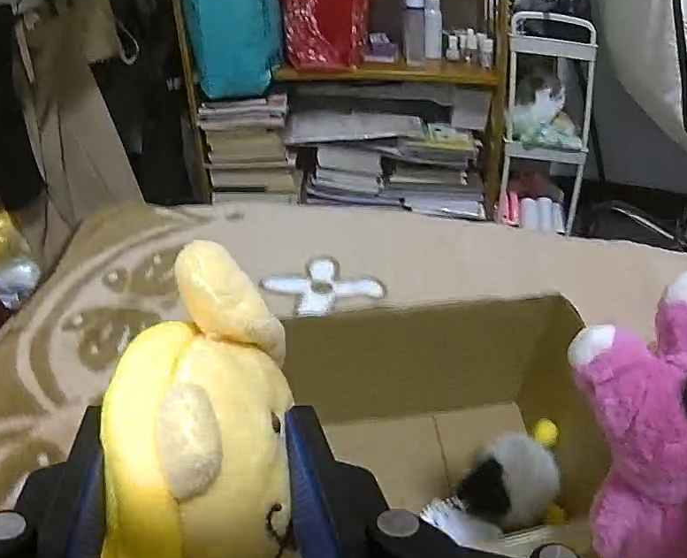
Depth-wise, the surface at (416,426) or the yellow dog plush near (198,500): which comes first?
Answer: The yellow dog plush near (198,500) is nearer the lens.
Which is nearer in depth, the surface at (632,396) or the surface at (123,538)?
Answer: The surface at (123,538), it seems.
Compute the depth of the surface at (49,360) in camera coordinates. Report lengths in inches.
Answer: It's roughly 17.3 in from the lens.
Can you estimate how far the surface at (155,310) is from the yellow dog plush near (198,500), in inches?
Answer: It comes to 17.0 in.
Which one's nearer, the surface at (492,95) or the surface at (155,310)?
Answer: The surface at (155,310) is the nearer one.
camera to the surface at (133,103) distance pls
Report lengths in inches.
Answer: That's 44.7 in.
The surface at (49,360) is how far from the surface at (632,396), in inches?
Answer: ~18.1 in
